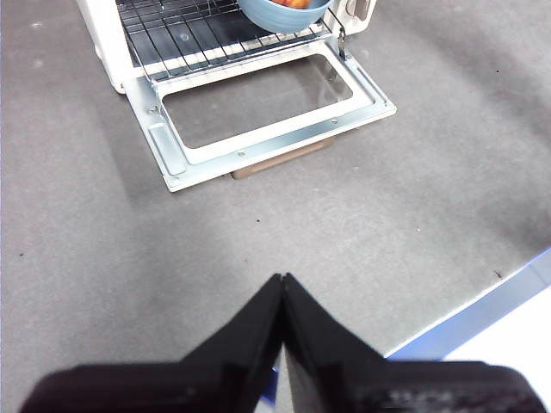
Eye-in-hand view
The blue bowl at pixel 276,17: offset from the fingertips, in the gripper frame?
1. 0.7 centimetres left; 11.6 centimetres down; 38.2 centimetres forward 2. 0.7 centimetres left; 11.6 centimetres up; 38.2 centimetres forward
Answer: 2. 0.7 centimetres left; 11.6 centimetres up; 38.2 centimetres forward
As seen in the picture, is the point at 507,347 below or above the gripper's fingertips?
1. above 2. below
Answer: 2. below
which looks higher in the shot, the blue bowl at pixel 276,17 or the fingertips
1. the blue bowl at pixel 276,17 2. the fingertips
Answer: 1. the blue bowl at pixel 276,17
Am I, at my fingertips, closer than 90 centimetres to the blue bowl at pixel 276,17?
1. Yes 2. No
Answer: 1. Yes
